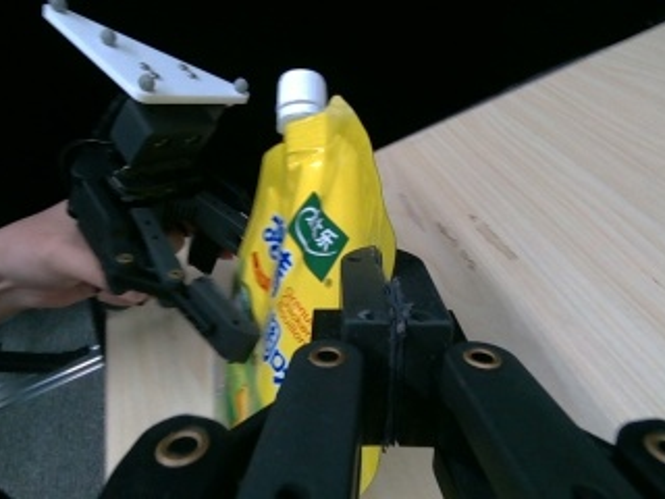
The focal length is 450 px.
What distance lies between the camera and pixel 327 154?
137 mm

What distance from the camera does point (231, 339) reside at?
197 millimetres

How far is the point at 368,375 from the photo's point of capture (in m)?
0.078

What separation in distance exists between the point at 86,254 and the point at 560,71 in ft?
1.401

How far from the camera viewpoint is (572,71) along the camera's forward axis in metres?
0.417

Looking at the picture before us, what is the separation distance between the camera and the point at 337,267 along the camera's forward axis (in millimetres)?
128

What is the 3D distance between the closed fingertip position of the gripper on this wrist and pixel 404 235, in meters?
0.230

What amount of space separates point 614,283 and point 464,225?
101 mm

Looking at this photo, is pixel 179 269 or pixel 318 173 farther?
pixel 179 269

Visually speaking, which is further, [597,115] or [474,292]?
[597,115]

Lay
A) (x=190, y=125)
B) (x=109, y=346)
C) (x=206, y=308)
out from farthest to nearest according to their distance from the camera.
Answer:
1. (x=109, y=346)
2. (x=190, y=125)
3. (x=206, y=308)

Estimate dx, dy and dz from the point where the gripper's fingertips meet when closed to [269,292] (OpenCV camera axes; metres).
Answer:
(-0.034, 0.011, 0.072)

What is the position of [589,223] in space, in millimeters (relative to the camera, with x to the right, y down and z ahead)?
(171, -17, 301)

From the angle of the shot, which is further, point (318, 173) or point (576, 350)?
point (576, 350)

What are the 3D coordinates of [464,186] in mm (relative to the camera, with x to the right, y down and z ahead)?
(103, -50, 354)

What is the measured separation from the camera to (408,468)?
0.757 feet

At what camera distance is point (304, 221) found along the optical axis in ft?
0.470

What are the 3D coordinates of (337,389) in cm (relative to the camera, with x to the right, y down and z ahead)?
(0.1, 2.0, 6.3)

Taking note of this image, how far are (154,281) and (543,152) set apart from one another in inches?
11.96

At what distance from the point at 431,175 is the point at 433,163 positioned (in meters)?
0.016

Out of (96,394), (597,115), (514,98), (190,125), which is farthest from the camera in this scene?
(96,394)

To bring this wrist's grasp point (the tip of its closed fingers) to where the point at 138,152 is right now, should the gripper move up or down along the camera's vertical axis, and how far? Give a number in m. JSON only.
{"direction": "up", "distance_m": 0.054}

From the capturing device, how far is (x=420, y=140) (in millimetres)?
406

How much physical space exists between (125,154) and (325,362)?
0.649 feet

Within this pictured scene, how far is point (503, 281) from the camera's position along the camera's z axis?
289mm

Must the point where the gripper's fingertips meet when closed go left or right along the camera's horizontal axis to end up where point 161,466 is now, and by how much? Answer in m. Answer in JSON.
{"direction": "left", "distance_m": 0.028}

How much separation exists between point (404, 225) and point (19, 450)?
121.0 cm
